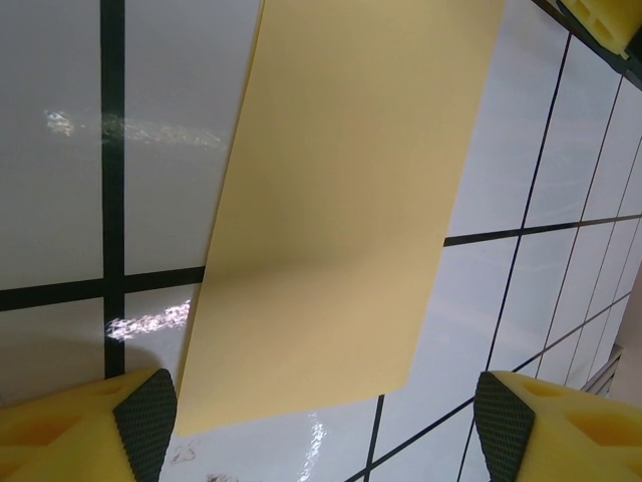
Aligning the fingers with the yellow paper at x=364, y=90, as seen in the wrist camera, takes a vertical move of 6 cm up.
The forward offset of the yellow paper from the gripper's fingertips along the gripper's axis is 5 cm.
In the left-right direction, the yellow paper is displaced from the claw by 1 cm right.
